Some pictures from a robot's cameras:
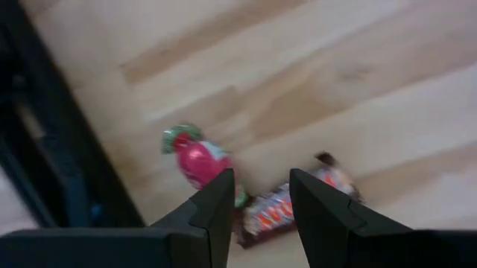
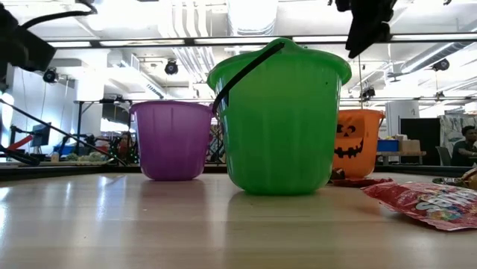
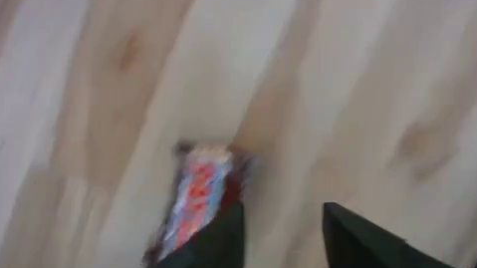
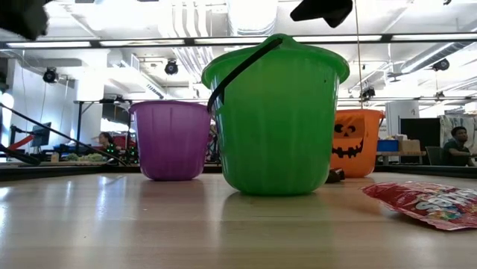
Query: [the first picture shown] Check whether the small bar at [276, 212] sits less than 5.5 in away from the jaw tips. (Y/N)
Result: Y
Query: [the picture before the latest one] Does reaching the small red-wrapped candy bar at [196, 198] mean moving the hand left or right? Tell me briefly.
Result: Left!
